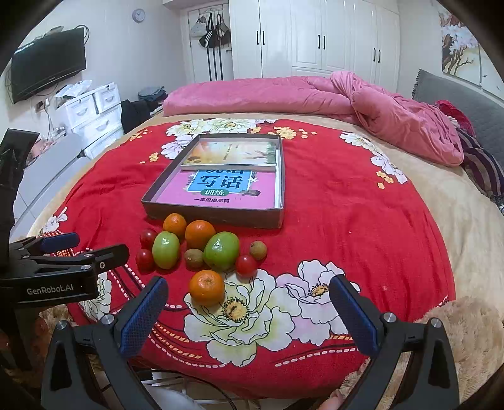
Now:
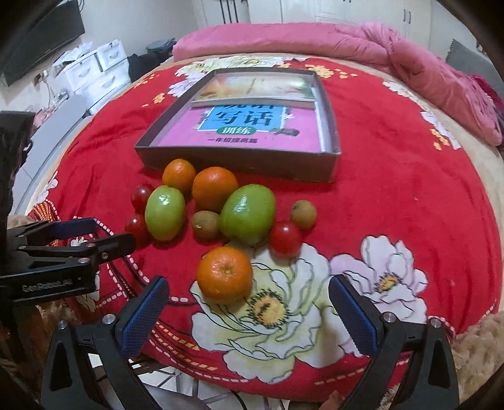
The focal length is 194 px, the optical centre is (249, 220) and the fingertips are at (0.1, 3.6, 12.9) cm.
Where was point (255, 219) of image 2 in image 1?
[226, 253]
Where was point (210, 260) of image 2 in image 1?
[197, 276]
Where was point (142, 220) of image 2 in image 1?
[150, 254]
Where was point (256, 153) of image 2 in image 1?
[227, 211]
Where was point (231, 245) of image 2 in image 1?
[211, 269]
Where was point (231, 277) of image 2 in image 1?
[211, 286]
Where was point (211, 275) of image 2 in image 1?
[198, 284]
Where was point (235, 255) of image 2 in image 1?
[213, 273]
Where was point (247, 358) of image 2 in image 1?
[223, 345]
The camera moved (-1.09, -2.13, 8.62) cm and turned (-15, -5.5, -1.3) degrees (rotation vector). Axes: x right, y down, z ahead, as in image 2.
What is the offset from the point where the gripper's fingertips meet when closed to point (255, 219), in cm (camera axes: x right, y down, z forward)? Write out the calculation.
Same point in image 1: (226, 253)
Lens distortion: small
Without the rotation = (226, 253) rotated by (15, 5.5, 1.3) degrees = (245, 201)
Disparity in y = 201 − 219 = -18 px
Pixels from centre = 201 − 220 = -19 px
Depth = (focal length × move down − pixels from centre × move ahead) ÷ disparity = (194 × (-2.13) − (-19) × 8.62) ÷ (-18) = (-413.22 − (-163.78)) ÷ (-18) = -249.44 ÷ (-18) = 13.9 cm
Right of the camera = (x − centre x) × depth ÷ focal length = (255 − 249) × 13.9 ÷ 194 = 0.4 cm
Down from the camera = (y − centre y) × depth ÷ focal length = (219 − 220) × 13.9 ÷ 194 = -0.1 cm
Offset = (right, down, depth) − fingertips = (0.4, -0.1, 13.9) − (0.1, 3.6, 12.9) = (0.3, -3.7, 1.0) cm
Between the fingers? no
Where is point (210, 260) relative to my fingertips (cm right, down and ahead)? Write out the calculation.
Same point in image 1: (197, 276)
Lens distortion: too large to triangulate
Estimated depth ≈ 12.8 cm
Right of the camera = (x − centre x) × depth ÷ focal length = (210 − 249) × 12.8 ÷ 194 = -2.6 cm
Down from the camera = (y − centre y) × depth ÷ focal length = (260 − 220) × 12.8 ÷ 194 = 2.6 cm
Offset = (right, down, depth) − fingertips = (-2.6, 2.6, 12.8) − (0.1, 3.6, 12.9) = (-2.7, -1.0, -0.1) cm
Between the fingers? maybe
